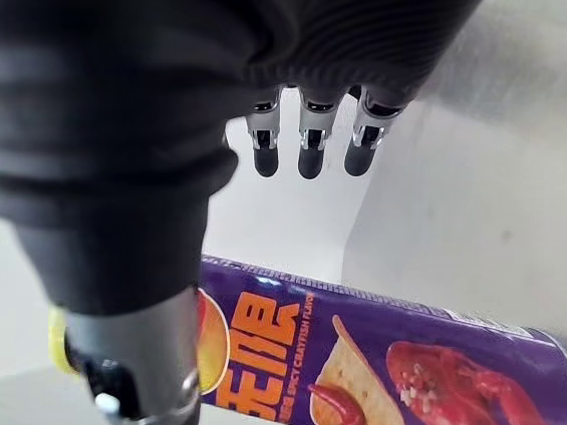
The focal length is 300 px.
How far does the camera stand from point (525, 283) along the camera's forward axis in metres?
0.160

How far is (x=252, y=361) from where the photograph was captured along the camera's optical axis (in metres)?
0.101

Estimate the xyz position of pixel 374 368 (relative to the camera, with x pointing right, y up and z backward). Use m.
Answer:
(0.031, -0.053, -0.101)

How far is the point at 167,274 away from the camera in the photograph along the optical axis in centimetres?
6.0

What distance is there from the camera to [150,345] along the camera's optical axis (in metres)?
0.063

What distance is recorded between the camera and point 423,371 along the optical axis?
102 millimetres

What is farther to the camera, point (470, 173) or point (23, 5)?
point (470, 173)

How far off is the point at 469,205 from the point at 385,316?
158 mm

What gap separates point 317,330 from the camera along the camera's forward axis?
103mm

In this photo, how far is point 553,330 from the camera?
0.454 ft

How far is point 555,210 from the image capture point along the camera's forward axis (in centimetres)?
15.1

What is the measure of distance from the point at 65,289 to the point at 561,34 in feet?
0.816

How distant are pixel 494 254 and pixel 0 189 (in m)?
0.225

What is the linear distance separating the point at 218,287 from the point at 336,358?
48 mm

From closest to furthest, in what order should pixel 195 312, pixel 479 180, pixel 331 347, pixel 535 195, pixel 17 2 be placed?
1. pixel 17 2
2. pixel 195 312
3. pixel 331 347
4. pixel 535 195
5. pixel 479 180

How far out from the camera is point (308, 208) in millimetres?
648

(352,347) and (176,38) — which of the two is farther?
(352,347)

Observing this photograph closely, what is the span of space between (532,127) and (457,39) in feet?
0.552

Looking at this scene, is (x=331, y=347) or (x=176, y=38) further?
(x=331, y=347)

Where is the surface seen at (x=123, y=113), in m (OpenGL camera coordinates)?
(-0.023, 0.015, -0.044)

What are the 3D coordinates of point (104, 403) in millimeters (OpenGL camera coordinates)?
(-41, -43, -64)

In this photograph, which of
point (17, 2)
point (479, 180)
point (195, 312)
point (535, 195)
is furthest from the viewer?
point (479, 180)

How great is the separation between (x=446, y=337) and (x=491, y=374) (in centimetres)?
1.7
